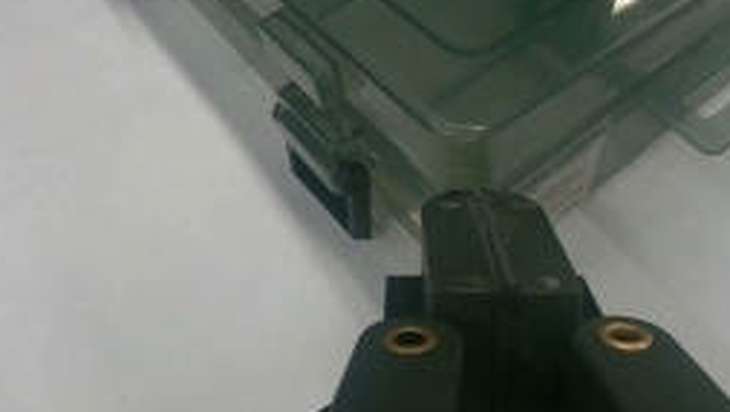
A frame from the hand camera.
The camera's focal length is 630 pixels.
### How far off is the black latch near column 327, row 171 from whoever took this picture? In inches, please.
5.1 in

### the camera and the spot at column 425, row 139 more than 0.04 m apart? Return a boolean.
True

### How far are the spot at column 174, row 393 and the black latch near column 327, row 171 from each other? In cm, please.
5.8 cm

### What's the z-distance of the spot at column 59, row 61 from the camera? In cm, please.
19.7 cm

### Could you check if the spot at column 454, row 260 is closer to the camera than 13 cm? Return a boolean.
True

